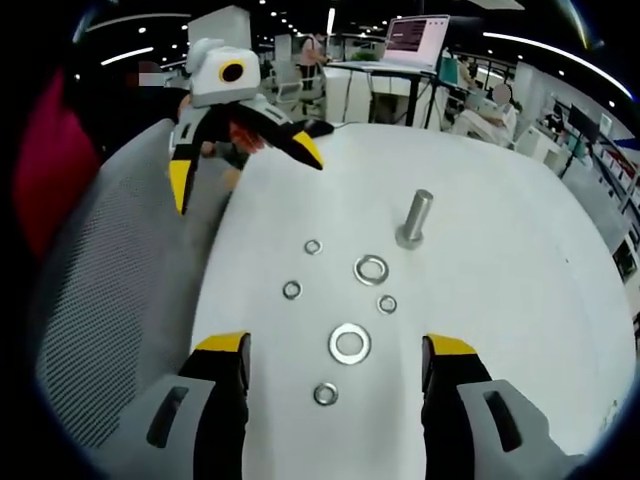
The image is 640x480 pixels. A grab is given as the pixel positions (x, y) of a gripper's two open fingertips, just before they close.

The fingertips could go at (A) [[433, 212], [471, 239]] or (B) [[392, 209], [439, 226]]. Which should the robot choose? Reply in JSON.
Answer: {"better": "B", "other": "misses"}

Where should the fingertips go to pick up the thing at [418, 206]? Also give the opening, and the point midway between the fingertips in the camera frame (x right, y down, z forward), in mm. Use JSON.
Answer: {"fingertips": [[397, 205], [436, 232]], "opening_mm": 52, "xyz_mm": [92, -27, 205]}

